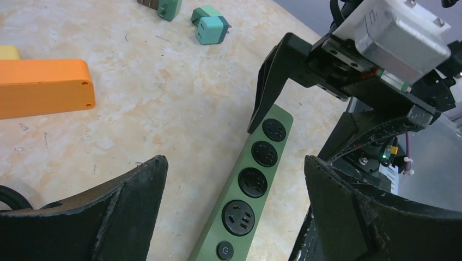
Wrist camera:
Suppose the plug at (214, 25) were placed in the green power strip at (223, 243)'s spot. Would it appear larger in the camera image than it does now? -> yes
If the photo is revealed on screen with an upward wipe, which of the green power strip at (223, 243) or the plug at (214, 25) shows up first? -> the green power strip
